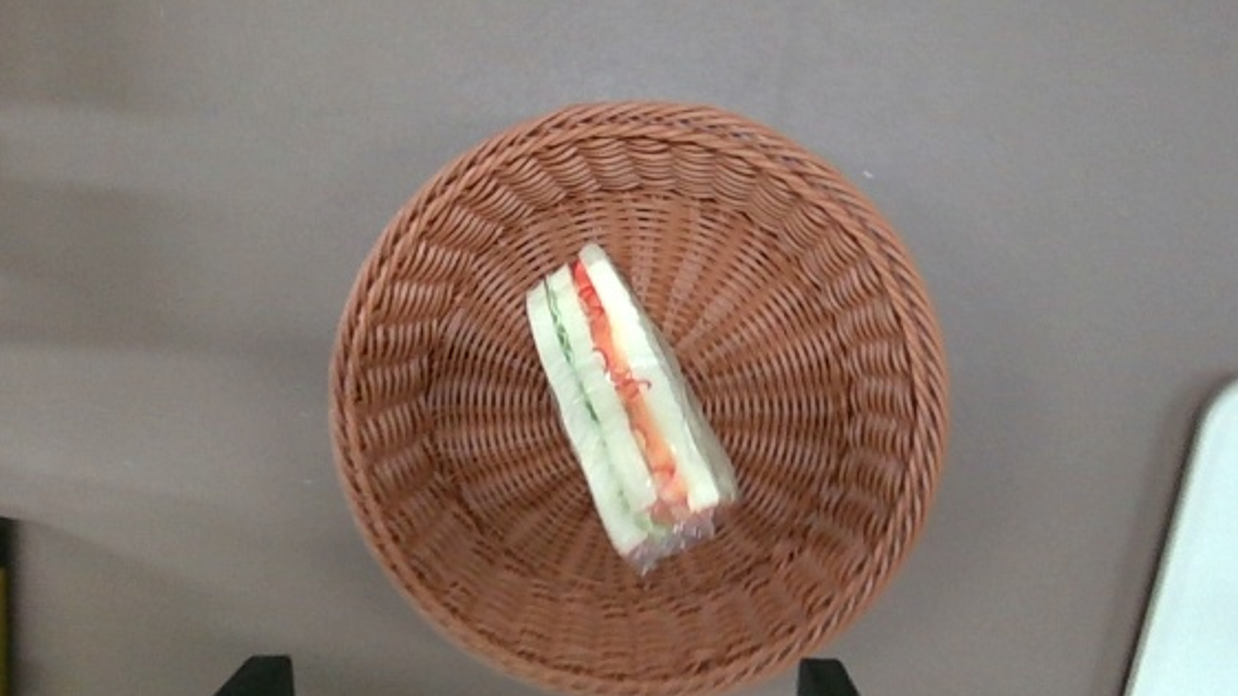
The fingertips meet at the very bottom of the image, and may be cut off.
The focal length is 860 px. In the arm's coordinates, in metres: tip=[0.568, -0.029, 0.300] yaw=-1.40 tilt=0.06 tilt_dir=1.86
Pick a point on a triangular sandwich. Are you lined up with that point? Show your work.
Triangular sandwich: pixel (631, 410)
Where the gripper would land: (612, 445)
Gap right in the picture: about 0.008 m
Gap up in the picture: about 0.012 m
Picture right, in the arm's axes = (cos(yaw), sin(yaw)) = (cos(-1.40), sin(-1.40)) = (0.170, -0.985)
Picture up, in the arm's axes = (-sin(yaw), cos(yaw)) = (0.985, 0.170)
Move = gap right * picture right + gap up * picture up = 0.008 * (0.170, -0.985) + 0.012 * (0.985, 0.170) = (0.013, -0.006) m
New position = tip + move = (0.568, -0.029) + (0.013, -0.006) = (0.581, -0.035) m
Distance to move = sqrt(0.013^2 + (-0.006)^2) = 0.014 m
Lined up (within 0.02 m)? 0.014 < 0.02, so yes
